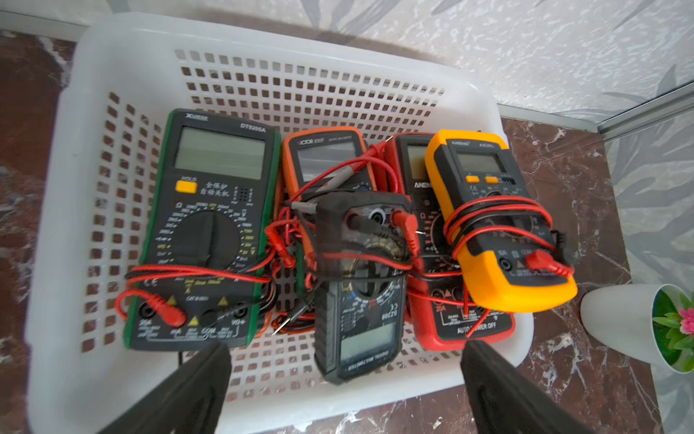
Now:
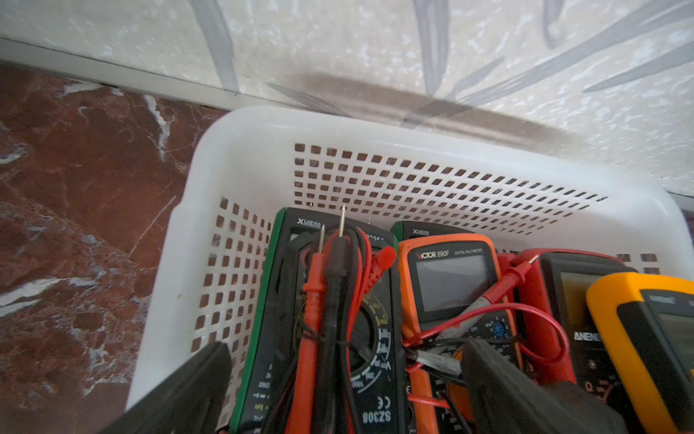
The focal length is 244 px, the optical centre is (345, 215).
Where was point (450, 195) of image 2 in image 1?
[328, 101]
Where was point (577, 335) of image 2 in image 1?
[416, 184]
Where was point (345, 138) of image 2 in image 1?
[216, 41]
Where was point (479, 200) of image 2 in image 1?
[353, 104]
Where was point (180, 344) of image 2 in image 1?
[83, 193]
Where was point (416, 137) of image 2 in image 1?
[275, 38]
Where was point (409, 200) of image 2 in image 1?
[298, 109]
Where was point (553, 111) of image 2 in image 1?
[418, 35]
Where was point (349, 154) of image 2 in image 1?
[225, 59]
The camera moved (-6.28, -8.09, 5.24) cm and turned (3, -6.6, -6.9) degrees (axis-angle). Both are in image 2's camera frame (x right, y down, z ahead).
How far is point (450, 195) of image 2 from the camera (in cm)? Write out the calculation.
Match in image 1: (328, 101)
Lens distortion: small
Corrected for the turn = (328, 101) rotated by (-3, 6.6, 6.9) degrees = (369, 116)
Disparity in x = 369 - 450 = -81 px
Pixels from centre = 369 - 345 = 24 px
Depth = (focal length * move right - pixels from centre * move ahead) / disparity = (244 * (-6.28) - 24 * 5.24) / (-81) = (-1532.32 - 125.76) / (-81) = -1658.08 / (-81) = 20.5 cm
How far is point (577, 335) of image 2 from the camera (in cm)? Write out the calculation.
Match in image 1: (416, 184)
Lens distortion: small, but non-square pixels can throw off triangulation
Estimated depth ~ 16.4 cm
